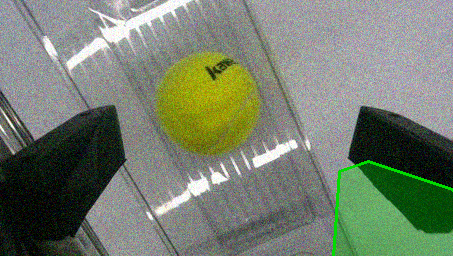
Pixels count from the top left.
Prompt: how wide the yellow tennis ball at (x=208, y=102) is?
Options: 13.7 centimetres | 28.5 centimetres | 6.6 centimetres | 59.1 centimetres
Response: 6.6 centimetres

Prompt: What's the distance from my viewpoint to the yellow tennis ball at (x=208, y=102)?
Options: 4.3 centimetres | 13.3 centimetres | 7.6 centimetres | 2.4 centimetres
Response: 13.3 centimetres

